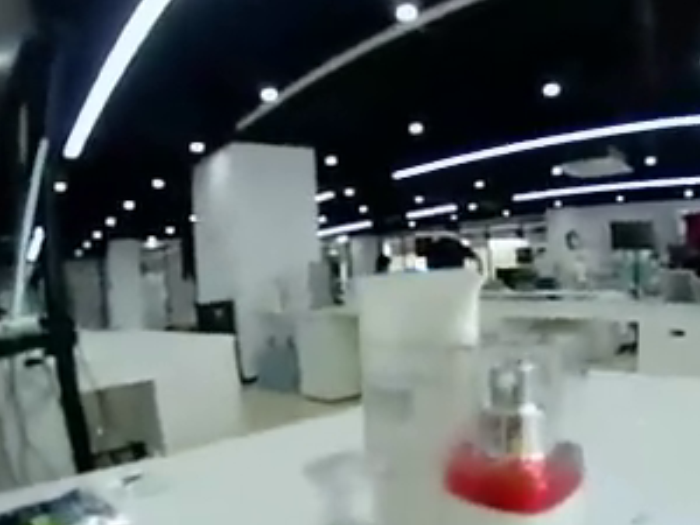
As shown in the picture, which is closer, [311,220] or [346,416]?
[346,416]

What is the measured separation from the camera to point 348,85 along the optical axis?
4.268 metres

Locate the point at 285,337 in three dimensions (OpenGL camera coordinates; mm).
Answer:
(-599, -687, -4505)

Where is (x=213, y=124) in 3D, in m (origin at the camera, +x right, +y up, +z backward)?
(-1.339, 1.415, -4.644)

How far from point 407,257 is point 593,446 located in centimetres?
466.8

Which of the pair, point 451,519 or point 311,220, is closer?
point 451,519

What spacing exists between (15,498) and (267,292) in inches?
167.85

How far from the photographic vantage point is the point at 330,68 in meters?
3.666

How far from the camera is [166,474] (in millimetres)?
474

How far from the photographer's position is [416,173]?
5.653 m

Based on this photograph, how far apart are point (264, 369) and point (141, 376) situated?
8.418 ft

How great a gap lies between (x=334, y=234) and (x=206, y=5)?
3357 mm

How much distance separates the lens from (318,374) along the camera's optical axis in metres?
3.865

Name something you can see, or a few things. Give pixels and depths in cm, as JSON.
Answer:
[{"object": "white tube", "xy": [418, 393], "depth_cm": 16.5}, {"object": "red collar bottle", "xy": [512, 474], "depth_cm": 12.2}]

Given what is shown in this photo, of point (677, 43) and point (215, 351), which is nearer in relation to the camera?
point (215, 351)

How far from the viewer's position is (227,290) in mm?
4594

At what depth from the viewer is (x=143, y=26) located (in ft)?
8.007

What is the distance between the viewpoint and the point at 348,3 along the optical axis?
296.7 centimetres
